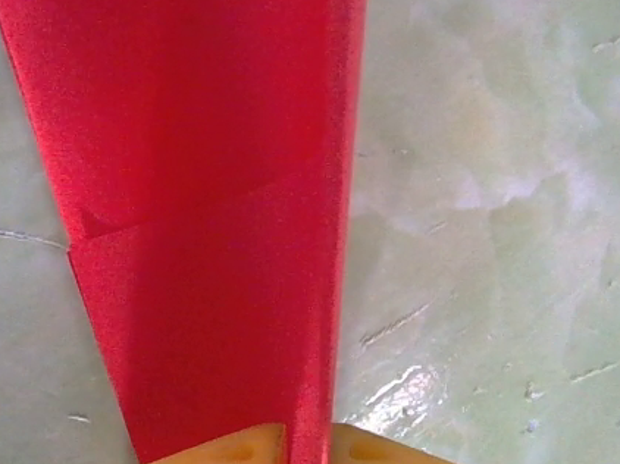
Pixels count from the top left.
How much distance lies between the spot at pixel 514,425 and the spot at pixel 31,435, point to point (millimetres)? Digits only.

89

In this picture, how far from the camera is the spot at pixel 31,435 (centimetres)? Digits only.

8.3

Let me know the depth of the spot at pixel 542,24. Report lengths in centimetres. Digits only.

13.0

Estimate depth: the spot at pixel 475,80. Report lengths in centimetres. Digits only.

12.1

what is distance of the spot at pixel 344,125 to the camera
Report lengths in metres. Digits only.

0.108

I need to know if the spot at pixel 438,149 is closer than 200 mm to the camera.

yes

